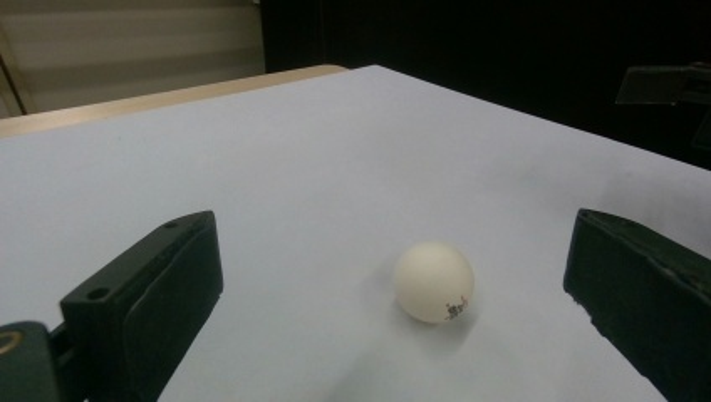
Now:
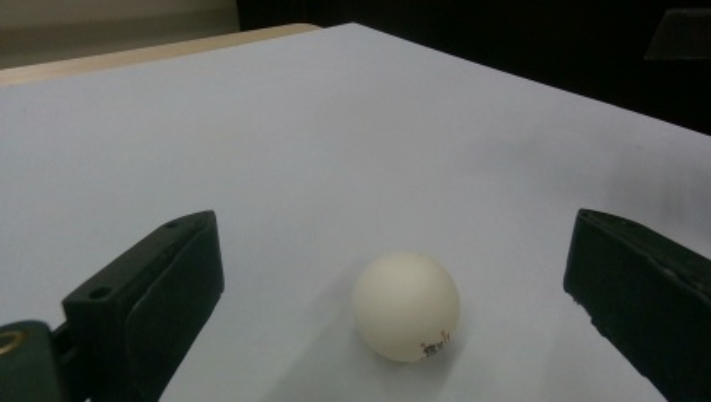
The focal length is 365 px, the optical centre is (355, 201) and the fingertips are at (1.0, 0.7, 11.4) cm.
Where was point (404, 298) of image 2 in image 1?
[433, 270]
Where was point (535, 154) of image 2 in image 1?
[538, 178]
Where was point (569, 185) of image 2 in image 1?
[567, 203]
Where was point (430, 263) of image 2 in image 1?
[452, 249]
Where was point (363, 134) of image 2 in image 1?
[389, 159]
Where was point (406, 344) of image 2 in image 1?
[435, 305]
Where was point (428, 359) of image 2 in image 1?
[450, 321]
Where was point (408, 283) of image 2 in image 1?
[435, 260]
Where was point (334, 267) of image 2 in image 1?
[373, 259]
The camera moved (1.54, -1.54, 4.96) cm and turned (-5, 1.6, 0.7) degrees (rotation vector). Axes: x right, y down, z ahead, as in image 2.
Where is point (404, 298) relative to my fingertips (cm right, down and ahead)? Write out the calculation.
In image 1: (433, 270)
Lens distortion: small
With the camera's turn undone = (433, 270) rotated by (5, -1.6, -0.7) degrees = (422, 236)
Shift in y = 236 - 298 = -62 px
Pixels from centre = 236 - 201 = 35 px
Depth = (focal length * move down - pixels from centre * move ahead) / shift = (365 * (-1.54) - 35 * 4.96) / (-62) = (-562.1 - 173.6) / (-62) = -735.7 / (-62) = 11.9 cm
Right of the camera = (x - centre x) * depth / focal length = (404 - 355) * 11.9 / 365 = 1.6 cm
Down from the camera = (y - centre y) * depth / focal length = (298 - 201) * 11.9 / 365 = 3.2 cm
From the fingertips = (right, down, depth) - fingertips = (1.6, 3.2, 11.9) - (1.0, 0.7, 11.4) = (0.6, 2.5, 0.5) cm
Would closing now pinch that exact spot? no
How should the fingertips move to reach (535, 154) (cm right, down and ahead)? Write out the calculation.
In image 1: (538, 178)
Lens distortion: small
With the camera's turn undone = (538, 178) rotated by (5, -1.6, -0.7) degrees = (527, 144)
Shift in y = 144 - 154 = -10 px
Pixels from centre = 144 - 201 = -57 px
Depth = (focal length * move down - pixels from centre * move ahead) / shift = (365 * (-1.54) - (-57) * 4.96) / (-10) = (-562.1 - (-282.72)) / (-10) = -279.38 / (-10) = 27.9 cm
Right of the camera = (x - centre x) * depth / focal length = (535 - 355) * 27.9 / 365 = 13.8 cm
Down from the camera = (y - centre y) * depth / focal length = (154 - 201) * 27.9 / 365 = -3.6 cm
From the fingertips = (right, down, depth) - fingertips = (13.8, -3.6, 27.9) - (1.0, 0.7, 11.4) = (12.8, -4.3, 16.5) cm
Would closing now pinch that exact spot? no
